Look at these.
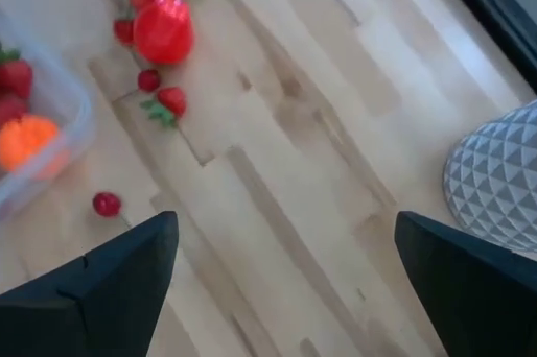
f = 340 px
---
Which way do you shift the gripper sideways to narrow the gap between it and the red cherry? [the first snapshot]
left
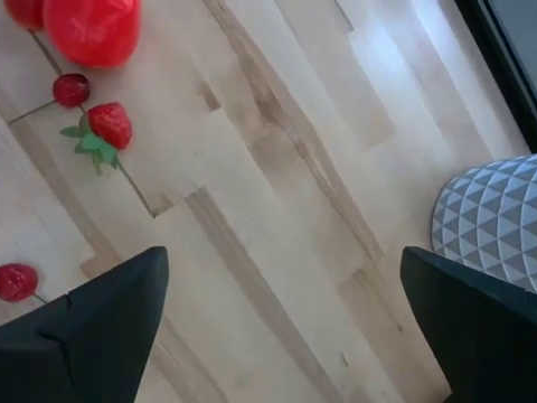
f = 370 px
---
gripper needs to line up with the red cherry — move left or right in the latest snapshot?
left
